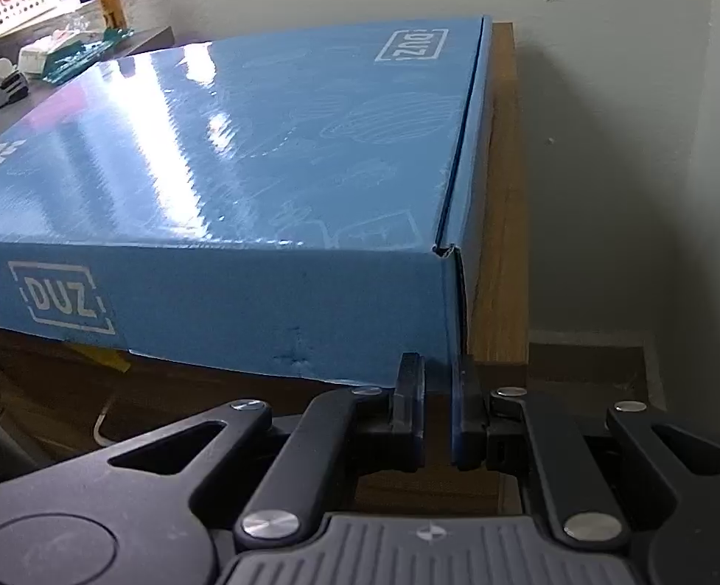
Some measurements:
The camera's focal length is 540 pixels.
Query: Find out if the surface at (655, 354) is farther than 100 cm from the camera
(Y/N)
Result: N.
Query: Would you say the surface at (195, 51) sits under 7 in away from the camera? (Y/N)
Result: N.
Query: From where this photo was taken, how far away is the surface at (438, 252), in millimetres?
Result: 158 mm.
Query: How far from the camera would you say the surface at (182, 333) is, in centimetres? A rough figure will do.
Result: 20 cm.
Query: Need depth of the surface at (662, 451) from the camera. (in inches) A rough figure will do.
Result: 3 in.
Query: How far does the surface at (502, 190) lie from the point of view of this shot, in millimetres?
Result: 269 mm.
